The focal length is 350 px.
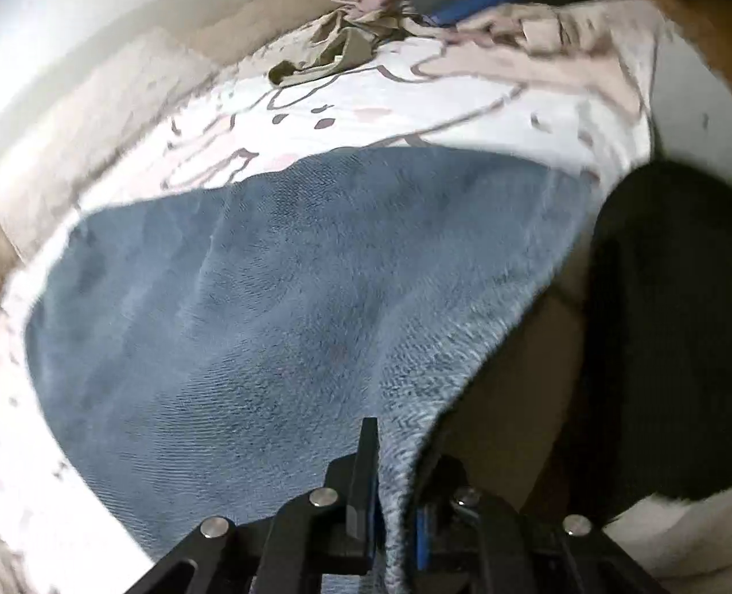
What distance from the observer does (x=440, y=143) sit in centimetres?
26.5

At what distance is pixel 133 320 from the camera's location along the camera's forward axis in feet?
0.741

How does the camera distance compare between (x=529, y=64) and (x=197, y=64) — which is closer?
(x=529, y=64)

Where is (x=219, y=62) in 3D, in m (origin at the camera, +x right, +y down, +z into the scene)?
(-0.403, -0.643, 0.734)

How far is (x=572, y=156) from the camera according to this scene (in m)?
0.230

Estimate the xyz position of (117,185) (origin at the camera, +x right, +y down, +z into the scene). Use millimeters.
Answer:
(-439, -209, 483)

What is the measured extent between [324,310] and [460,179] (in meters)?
0.115

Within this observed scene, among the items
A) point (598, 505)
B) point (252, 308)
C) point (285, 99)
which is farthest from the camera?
point (285, 99)

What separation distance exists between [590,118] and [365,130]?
0.219m

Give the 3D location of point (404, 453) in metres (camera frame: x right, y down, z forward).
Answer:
(0.010, 0.040, 0.083)

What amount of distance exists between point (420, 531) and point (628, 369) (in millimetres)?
134

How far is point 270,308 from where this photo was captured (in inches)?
7.57

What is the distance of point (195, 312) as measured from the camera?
209 millimetres

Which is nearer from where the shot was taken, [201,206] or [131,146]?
[201,206]

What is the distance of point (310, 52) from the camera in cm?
50.4

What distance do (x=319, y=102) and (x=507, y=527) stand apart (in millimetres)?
450

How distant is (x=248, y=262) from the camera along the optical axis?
0.217 m

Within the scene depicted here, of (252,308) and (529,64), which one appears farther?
(529,64)

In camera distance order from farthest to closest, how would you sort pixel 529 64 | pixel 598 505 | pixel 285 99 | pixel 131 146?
pixel 131 146 > pixel 285 99 > pixel 529 64 > pixel 598 505

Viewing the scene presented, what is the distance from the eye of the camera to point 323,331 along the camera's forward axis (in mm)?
173

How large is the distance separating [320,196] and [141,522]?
0.229 meters

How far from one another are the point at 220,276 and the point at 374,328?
116 millimetres

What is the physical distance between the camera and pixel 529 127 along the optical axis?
26.0 centimetres
